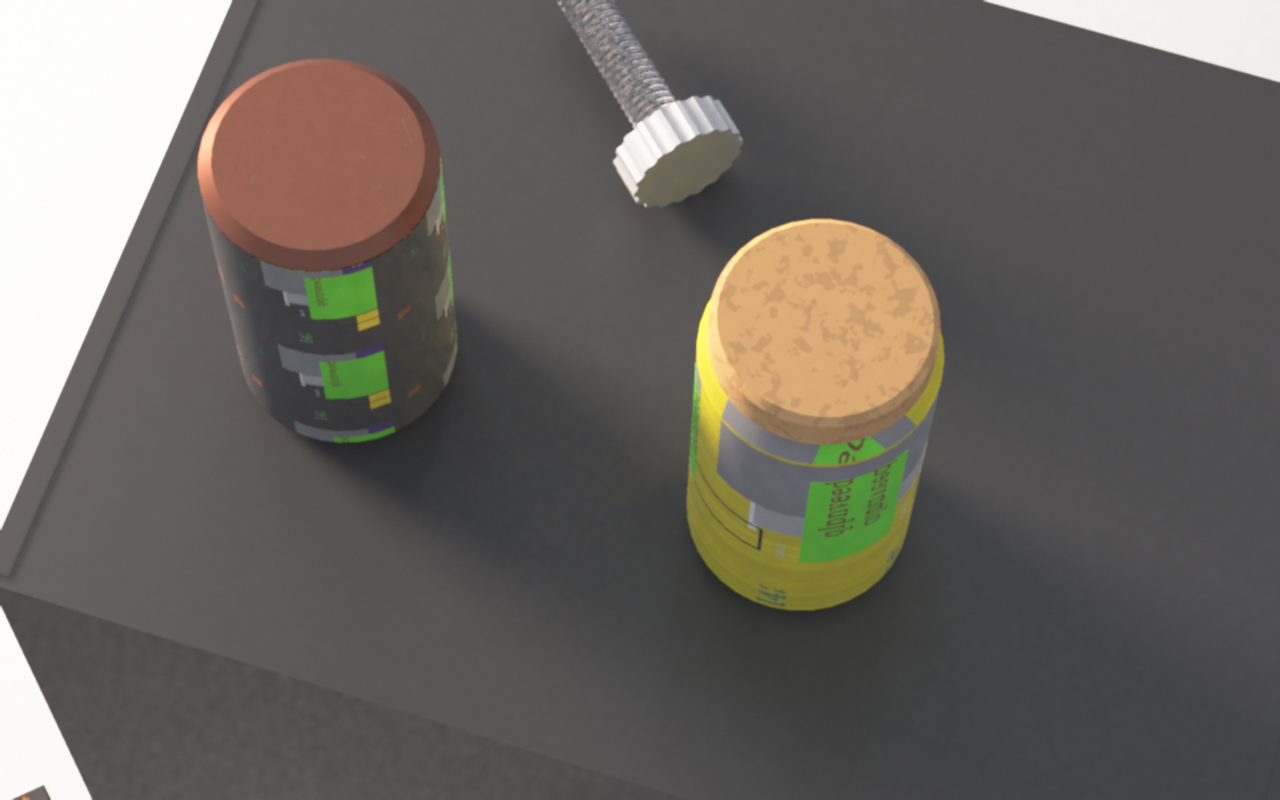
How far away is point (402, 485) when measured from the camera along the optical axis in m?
0.957

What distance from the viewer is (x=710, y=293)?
0.985 metres

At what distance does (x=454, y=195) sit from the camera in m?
0.998

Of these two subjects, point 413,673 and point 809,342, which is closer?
point 809,342

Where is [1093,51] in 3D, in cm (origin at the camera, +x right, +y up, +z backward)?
(14.6, 11.2, -102.3)

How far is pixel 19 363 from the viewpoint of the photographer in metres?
1.556

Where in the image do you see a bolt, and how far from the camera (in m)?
(662, 124), 0.967 m

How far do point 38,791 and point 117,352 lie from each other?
493 mm

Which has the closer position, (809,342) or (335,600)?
(809,342)

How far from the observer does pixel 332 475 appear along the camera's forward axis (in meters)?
0.958

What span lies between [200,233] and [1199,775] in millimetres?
346

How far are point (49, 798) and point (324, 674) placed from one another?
20.58 inches

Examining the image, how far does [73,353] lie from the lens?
1.559 m

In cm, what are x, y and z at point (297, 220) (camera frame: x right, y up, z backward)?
(-9.2, 4.8, -85.6)

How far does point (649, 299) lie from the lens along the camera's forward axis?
0.984 m

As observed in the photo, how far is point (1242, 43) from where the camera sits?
164.1 centimetres

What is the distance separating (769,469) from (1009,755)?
0.441ft

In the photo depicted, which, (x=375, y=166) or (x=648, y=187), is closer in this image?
(x=375, y=166)

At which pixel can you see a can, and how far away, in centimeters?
(332,247), 85.3 centimeters
